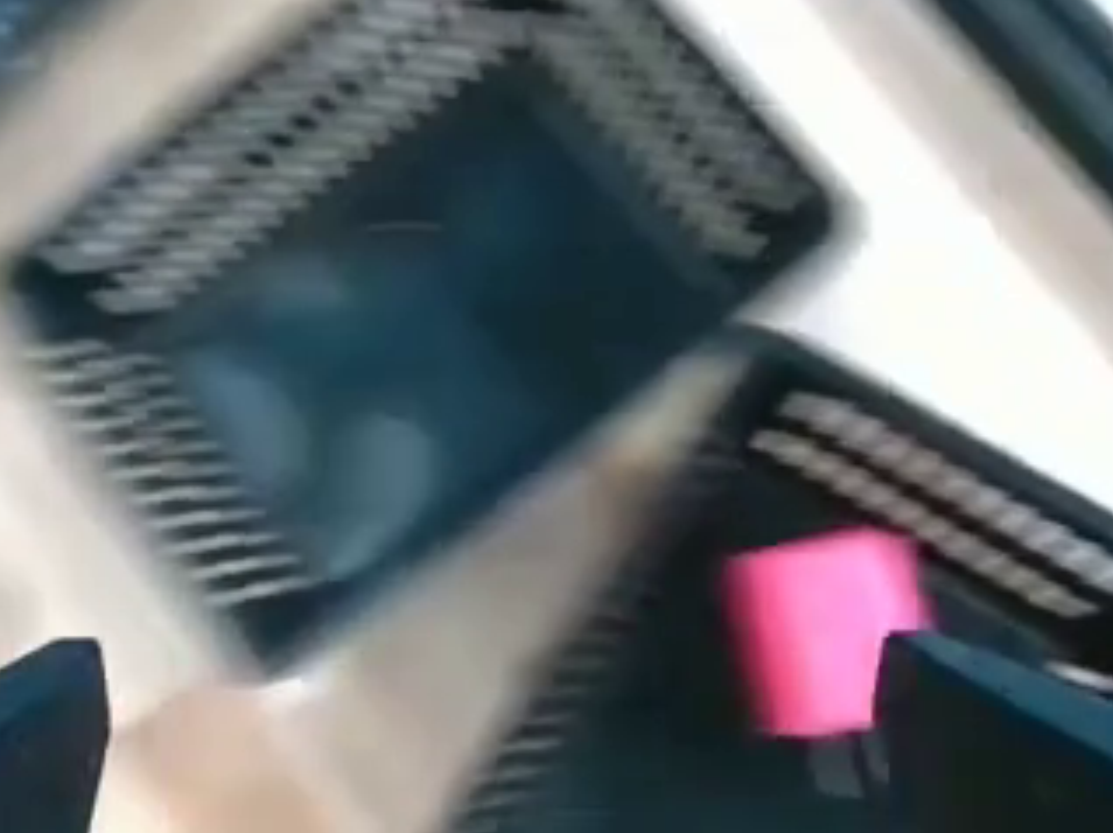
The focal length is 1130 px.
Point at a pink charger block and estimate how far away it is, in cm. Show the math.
Location: (824, 593)
Edges: (813, 541), (853, 729)
Apparent size = √((853 − 813)² + (729 − 541)²) = 192 px
Physical size ≈ 3.9 cm
Depth = focal length × physical size / apparent size = 1130 × 3.9 / 192 = 23.0 cm
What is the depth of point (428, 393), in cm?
28.4
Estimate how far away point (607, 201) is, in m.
0.281
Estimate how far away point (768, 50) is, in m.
0.285
